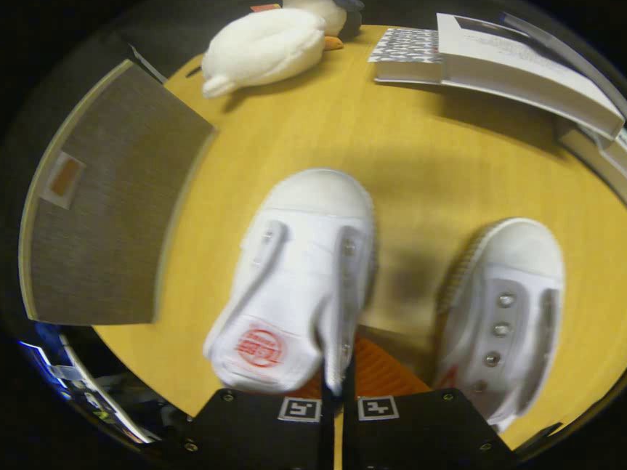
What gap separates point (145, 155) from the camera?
0.170 meters

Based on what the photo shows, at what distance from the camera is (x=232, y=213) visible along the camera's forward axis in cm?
21.8

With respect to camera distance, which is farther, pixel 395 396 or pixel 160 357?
pixel 160 357

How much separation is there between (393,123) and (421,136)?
3.0 centimetres

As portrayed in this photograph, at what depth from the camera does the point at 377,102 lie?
20.0cm

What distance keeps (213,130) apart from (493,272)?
0.317 meters

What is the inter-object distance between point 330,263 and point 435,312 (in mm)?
97

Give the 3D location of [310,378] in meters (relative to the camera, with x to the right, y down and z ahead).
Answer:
(-0.003, 0.077, 0.094)

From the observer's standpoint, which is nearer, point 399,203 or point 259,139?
point 399,203

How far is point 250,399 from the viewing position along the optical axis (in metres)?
0.066

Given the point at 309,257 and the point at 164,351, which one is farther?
the point at 164,351

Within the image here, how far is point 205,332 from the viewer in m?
0.198

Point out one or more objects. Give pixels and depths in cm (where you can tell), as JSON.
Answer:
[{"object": "box", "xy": [105, 204]}, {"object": "table", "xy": [447, 160], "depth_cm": 16.6}, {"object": "white plush", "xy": [262, 49]}]

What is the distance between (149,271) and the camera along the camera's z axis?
0.667 feet

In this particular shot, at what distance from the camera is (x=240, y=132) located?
0.244m

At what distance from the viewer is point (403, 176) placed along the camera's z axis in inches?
6.93

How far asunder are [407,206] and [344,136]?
0.096m

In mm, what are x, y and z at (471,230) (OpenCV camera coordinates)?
(117, -5, 150)
